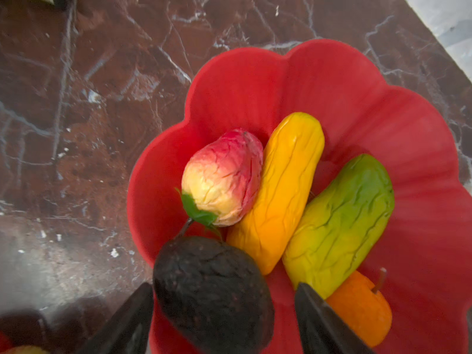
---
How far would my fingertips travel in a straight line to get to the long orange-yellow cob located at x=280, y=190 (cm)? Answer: About 7.6 centimeters
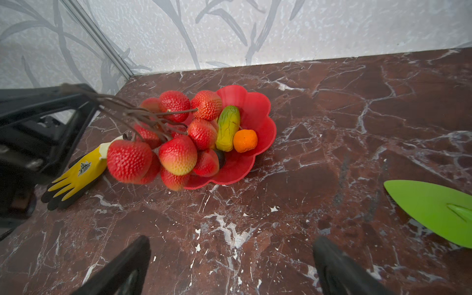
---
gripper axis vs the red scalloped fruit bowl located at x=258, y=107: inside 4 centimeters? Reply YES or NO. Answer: NO
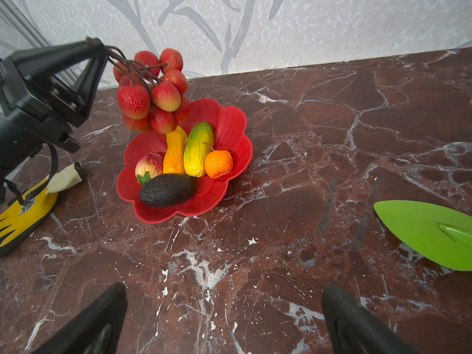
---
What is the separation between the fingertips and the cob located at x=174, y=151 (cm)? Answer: About 30.6 centimeters
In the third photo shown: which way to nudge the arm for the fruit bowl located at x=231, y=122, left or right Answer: Right
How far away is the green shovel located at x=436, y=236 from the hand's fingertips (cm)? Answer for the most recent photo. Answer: About 26.3 centimeters
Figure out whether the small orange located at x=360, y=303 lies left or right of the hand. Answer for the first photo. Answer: Right
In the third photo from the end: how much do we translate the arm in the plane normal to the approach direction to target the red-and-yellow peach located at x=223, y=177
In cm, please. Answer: Right by 0.2 centimeters; up by 3.4 centimeters
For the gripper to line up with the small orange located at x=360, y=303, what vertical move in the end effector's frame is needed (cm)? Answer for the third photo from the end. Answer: Down by 4.4 centimeters
